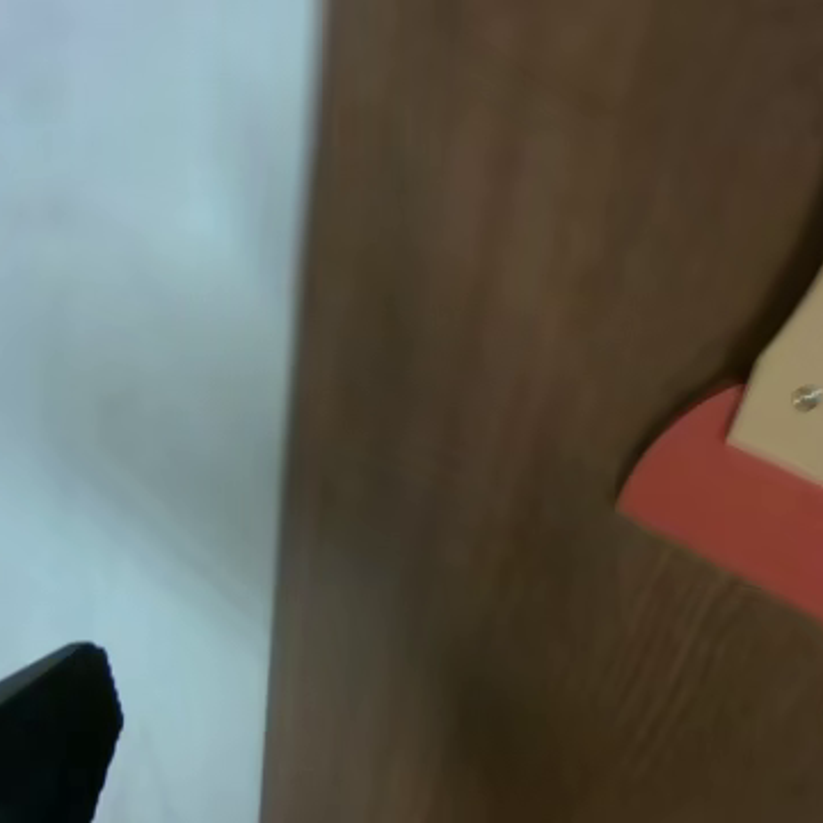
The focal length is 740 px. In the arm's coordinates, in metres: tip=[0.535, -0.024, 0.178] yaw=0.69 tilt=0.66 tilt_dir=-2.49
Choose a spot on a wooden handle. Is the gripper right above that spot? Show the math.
Wooden handle: pixel (817, 385)
Going straight down, the gripper lands at: (817, 348)
Error right in the image: about 0.002 m
Error up in the image: about -0.012 m
Image right, in the arm's axes = (cos(yaw), sin(yaw)) = (cos(0.69), sin(0.69)) = (0.771, 0.637)
Image up, in the arm's axes = (-sin(yaw), cos(yaw)) = (-0.637, 0.771)
Move = error right * image right + error up * image up = 0.002 * (0.771, 0.637) + (-0.012) * (-0.637, 0.771) = (0.009, -0.008) m
Target = tip + move = (0.535, -0.024) + (0.009, -0.008) = (0.544, -0.032) m
Distance to move = sqrt(0.009^2 + (-0.008)^2) = 0.012 m
Lined up (within 0.02 m)? 0.012 < 0.02, so yes
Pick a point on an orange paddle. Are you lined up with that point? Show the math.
Orange paddle: pixel (760, 481)
Going straight down, the gripper lands at: (817, 348)
Error right in the image: about -0.010 m
Error up in the image: about -0.050 m
Image right, in the arm's axes = (cos(yaw), sin(yaw)) = (cos(0.69), sin(0.69)) = (0.771, 0.637)
Image up, in the arm's axes = (-sin(yaw), cos(yaw)) = (-0.637, 0.771)
Move = error right * image right + error up * image up = -0.010 * (0.771, 0.637) + (-0.050) * (-0.637, 0.771) = (0.024, -0.045) m
Target = tip + move = (0.535, -0.024) + (0.024, -0.045) = (0.559, -0.069) m
Distance to move = sqrt(0.024^2 + (-0.045)^2) = 0.051 m
Lined up (within 0.02 m)? 0.051 >= 0.02, so no
